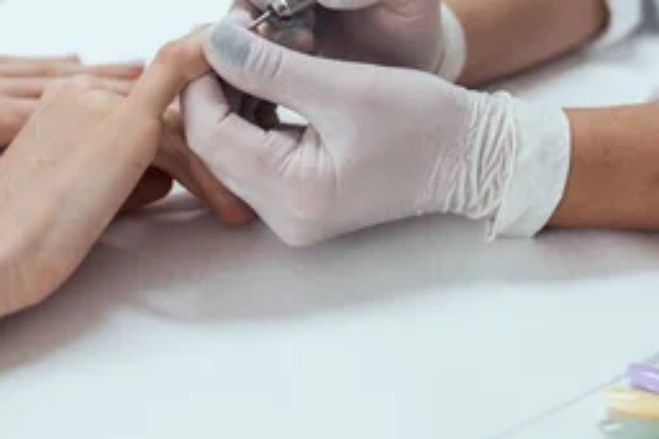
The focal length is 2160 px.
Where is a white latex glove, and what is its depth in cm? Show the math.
Position in the image: (373, 142)
Endpoints: (183, 111), (567, 178)
Span in pixels = √((567 - 183)² + (178 - 111)²) = 390 px
Physical span ≈ 16.8 cm
Distance = focal length · physical span / span in pixels = 2160 · 16.8 / 390 = 93.0 cm
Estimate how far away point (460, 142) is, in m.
0.934
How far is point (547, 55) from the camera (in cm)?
109.5
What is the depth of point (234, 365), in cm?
87.0
